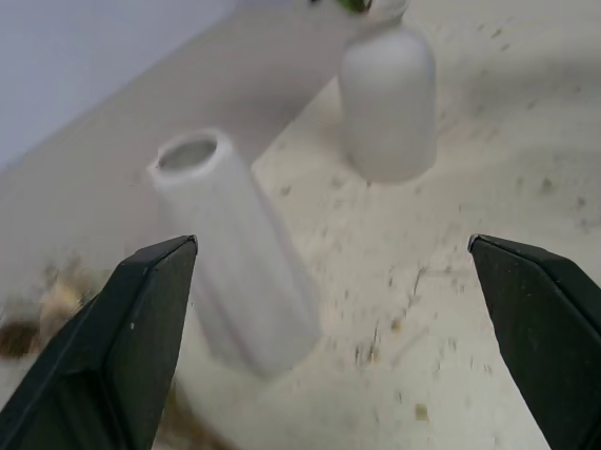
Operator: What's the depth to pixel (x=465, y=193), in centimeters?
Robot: 33
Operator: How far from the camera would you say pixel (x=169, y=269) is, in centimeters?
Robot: 9
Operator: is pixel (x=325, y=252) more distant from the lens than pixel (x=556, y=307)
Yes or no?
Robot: Yes.
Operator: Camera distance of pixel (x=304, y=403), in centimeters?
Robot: 24
